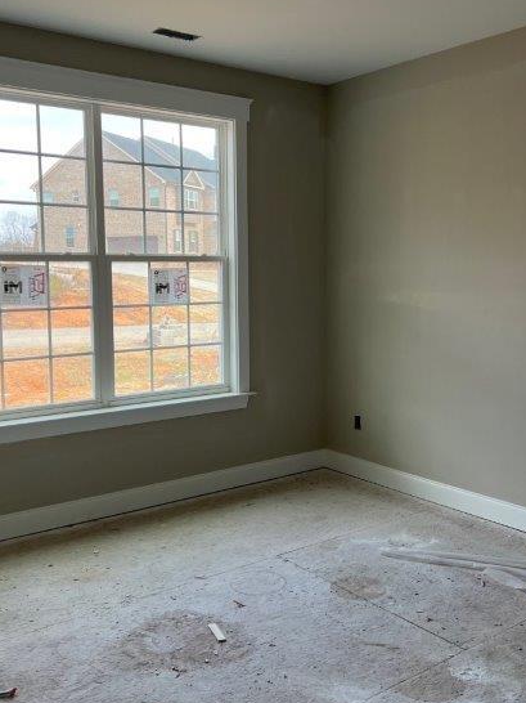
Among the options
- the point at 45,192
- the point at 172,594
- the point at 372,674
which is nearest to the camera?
the point at 372,674

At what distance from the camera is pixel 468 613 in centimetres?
304

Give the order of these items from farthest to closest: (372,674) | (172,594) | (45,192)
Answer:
(45,192), (172,594), (372,674)

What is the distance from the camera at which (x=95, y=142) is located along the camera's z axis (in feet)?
13.5

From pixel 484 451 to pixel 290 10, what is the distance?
2.65 m

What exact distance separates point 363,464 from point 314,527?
1.02m

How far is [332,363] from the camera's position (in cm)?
520

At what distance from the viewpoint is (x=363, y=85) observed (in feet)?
15.5

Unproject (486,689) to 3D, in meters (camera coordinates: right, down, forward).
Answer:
(0.79, 1.19, 2.51)

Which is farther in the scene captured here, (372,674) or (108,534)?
(108,534)

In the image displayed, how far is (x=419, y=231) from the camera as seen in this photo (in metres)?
4.46

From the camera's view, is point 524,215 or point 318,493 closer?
point 524,215

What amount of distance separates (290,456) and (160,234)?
182 centimetres

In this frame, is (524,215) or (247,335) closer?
(524,215)

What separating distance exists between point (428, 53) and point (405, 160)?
64 centimetres

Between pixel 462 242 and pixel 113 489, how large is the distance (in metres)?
2.55

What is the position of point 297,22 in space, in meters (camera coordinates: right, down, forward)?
(0.18, -1.71, 3.66)

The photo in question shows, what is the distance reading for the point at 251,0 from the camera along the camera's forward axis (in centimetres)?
334

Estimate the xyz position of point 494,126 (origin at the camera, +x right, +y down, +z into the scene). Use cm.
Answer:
(131, -127, 395)

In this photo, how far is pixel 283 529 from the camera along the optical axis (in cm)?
405

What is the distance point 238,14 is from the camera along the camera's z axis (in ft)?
11.6

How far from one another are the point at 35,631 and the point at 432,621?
164cm

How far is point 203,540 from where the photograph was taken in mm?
3913
